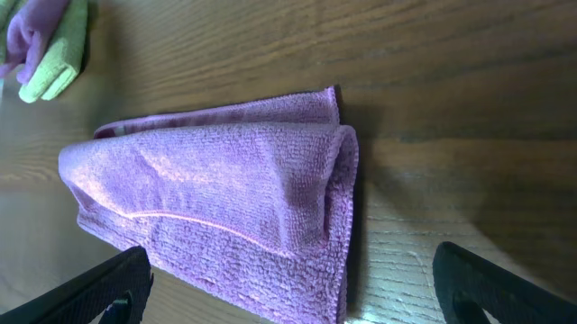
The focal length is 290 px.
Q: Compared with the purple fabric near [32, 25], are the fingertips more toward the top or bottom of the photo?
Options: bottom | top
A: bottom
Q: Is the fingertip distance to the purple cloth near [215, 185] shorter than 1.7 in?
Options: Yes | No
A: No
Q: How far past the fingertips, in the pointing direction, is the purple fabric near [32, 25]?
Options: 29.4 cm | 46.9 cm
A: 29.4 cm
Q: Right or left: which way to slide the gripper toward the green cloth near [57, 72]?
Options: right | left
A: left
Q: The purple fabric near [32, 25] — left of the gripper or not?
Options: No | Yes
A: Yes
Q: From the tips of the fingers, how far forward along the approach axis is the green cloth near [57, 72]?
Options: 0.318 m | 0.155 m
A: 0.318 m
